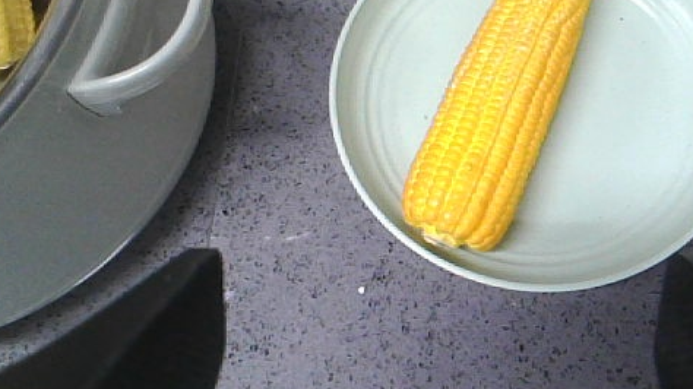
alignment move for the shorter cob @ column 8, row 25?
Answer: Left: 17.8 cm, up: 0.1 cm.
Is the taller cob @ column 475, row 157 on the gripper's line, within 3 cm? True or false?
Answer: False.
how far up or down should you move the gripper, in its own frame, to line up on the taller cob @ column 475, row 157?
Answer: Down: 5.1 cm.
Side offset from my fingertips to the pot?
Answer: Left: 12.7 cm.
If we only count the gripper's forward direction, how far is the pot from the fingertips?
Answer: 14.8 cm.
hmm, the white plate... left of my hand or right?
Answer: Right.
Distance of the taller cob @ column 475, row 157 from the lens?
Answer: 30.5 cm.
